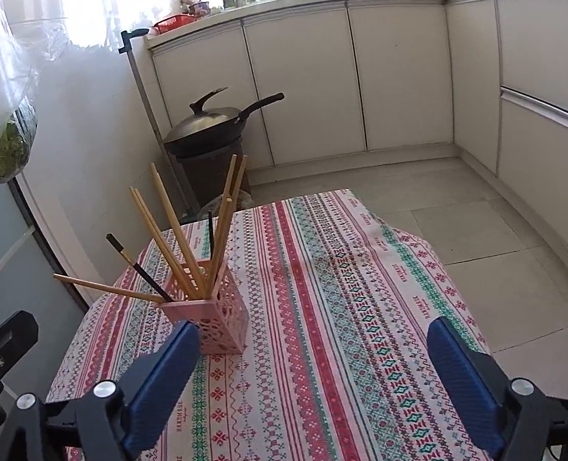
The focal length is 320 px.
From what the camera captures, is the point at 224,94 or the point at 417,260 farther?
the point at 224,94

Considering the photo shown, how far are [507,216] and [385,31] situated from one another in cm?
81.8

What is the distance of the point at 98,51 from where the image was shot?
2.474 ft

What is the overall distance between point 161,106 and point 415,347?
127.7 cm

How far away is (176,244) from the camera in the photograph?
61.6cm

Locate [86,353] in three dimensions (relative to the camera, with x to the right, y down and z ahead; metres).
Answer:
(-0.326, 0.193, 0.411)

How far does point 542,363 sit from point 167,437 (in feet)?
2.204

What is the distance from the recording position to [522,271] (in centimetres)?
64.9

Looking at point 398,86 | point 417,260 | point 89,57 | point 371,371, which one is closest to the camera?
point 371,371

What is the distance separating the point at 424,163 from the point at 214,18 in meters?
1.071

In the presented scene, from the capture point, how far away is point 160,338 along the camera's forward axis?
413mm

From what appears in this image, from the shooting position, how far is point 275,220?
1.975 feet

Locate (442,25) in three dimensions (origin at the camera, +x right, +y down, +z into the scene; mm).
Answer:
(605, -828, 943)

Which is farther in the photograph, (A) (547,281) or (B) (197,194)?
(B) (197,194)

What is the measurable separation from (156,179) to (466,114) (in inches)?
45.58

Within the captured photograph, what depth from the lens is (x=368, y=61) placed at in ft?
3.514

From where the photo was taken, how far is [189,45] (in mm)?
1070

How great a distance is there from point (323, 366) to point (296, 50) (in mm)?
1124

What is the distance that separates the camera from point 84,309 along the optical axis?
1.769ft

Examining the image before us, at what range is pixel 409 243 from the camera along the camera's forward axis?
1.550 ft

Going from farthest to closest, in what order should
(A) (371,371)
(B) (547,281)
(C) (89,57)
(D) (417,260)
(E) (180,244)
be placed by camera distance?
(C) (89,57)
(B) (547,281)
(D) (417,260)
(E) (180,244)
(A) (371,371)

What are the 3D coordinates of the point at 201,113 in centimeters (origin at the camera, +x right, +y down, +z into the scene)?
(-29.8, -41.0, 103.7)
